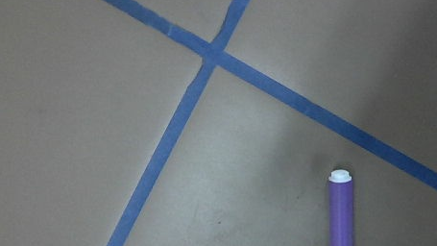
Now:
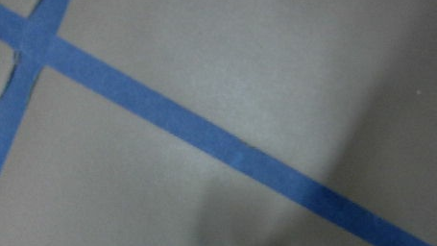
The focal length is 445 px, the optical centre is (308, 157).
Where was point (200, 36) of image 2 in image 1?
[292, 51]
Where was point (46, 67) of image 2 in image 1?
[217, 66]
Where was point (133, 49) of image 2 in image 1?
[260, 57]
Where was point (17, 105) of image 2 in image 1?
[201, 85]
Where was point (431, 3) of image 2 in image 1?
[400, 34]
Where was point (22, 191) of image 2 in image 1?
[198, 129]
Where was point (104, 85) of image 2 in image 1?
[244, 74]
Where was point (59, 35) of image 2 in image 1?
[224, 50]
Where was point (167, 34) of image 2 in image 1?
[276, 49]
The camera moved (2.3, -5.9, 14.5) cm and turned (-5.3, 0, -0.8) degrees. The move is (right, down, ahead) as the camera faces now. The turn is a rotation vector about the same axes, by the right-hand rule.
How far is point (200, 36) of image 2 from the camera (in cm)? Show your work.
Same point in image 1: (292, 51)
Lens distortion: small
Without the rotation = (292, 51) rotated by (5.3, 0, 0.8) degrees = (293, 6)
Parallax in x = 293 - 200 = 93 px
Pixels from centre = 293 - 308 = -15 px
Depth = (focal length * move right - pixels from centre * move ahead) / parallax = (445 * 2.3 - (-15) * 14.5) / 93 = (1023.5 - (-217.5)) / 93 = 1241 / 93 = 13.3 cm
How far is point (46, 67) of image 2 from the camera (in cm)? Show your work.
Same point in image 1: (217, 66)
Lens distortion: small
Without the rotation = (217, 66) rotated by (5.3, 0, 0.8) degrees = (216, 21)
Parallax in x = 216 - 46 = 170 px
Pixels from centre = 216 - 308 = -92 px
Depth = (focal length * move right - pixels from centre * move ahead) / parallax = (445 * 2.3 - (-92) * 14.5) / 170 = (1023.5 - (-1334)) / 170 = 2357.5 / 170 = 13.9 cm
